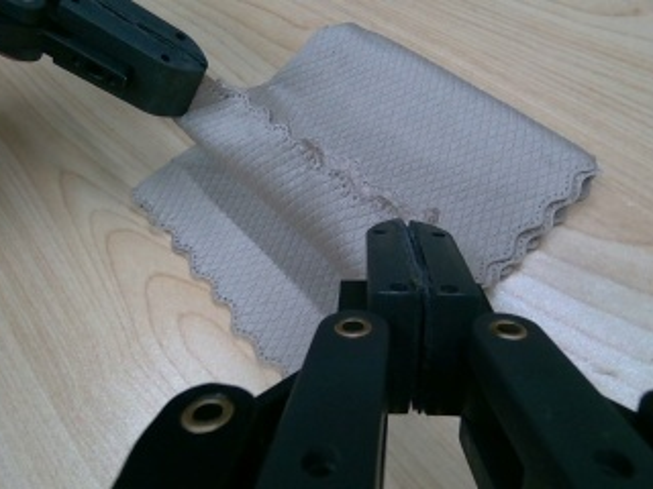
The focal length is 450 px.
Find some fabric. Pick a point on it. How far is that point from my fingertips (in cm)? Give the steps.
Where the fingertips would meet: pixel (403, 270), depth ≈ 11.2 cm
Fabric: pixel (364, 141), depth ≈ 16.5 cm
Forward = object depth - fingertip depth = 16.5 - 11.2 = 5.3 cm
Right of the fingertips ≈ -1.0 cm
Down from the fingertips ≈ -4.5 cm
Total distance = √(forward² + right² + down²) = √(5.3² + (-1.0)² + (-4.5)²) = 7.0 cm
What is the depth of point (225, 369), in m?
0.138
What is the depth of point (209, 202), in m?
0.170
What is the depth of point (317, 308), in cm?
14.0
